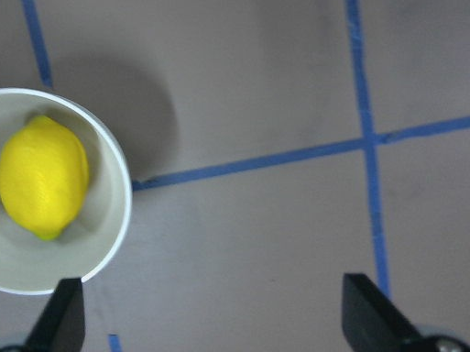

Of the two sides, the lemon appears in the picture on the left.
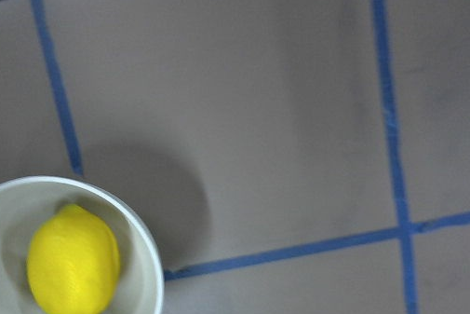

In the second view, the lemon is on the left.
